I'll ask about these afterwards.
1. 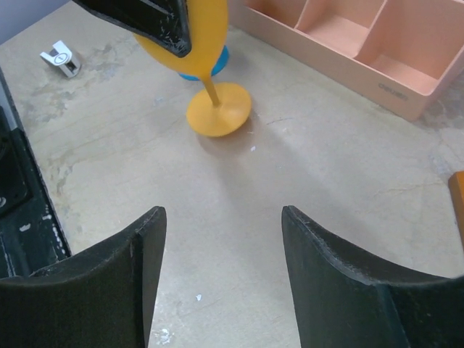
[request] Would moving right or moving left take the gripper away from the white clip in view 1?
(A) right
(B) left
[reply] A
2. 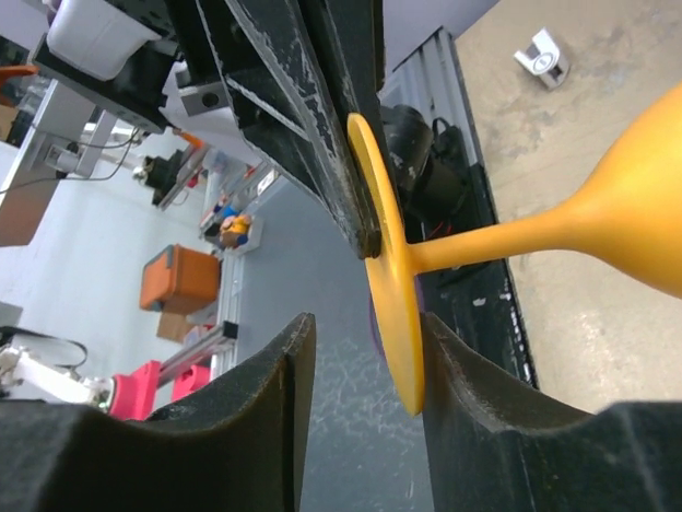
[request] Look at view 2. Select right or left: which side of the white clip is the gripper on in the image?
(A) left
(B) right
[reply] A
